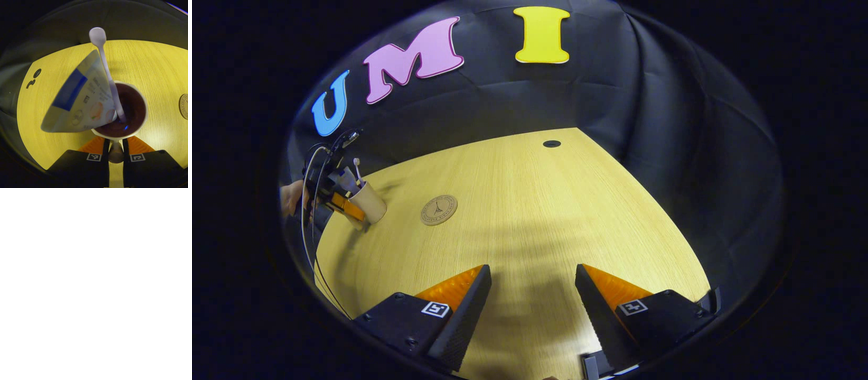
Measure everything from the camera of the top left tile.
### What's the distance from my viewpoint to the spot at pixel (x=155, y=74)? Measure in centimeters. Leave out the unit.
18.7

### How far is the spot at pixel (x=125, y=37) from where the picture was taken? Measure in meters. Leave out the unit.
0.270

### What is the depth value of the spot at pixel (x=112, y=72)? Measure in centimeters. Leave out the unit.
22.1

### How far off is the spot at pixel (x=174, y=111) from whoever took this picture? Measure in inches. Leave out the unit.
5.3

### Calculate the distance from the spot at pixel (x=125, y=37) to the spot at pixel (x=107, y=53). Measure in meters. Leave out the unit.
0.147

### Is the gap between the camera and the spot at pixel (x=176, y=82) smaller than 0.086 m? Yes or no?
No

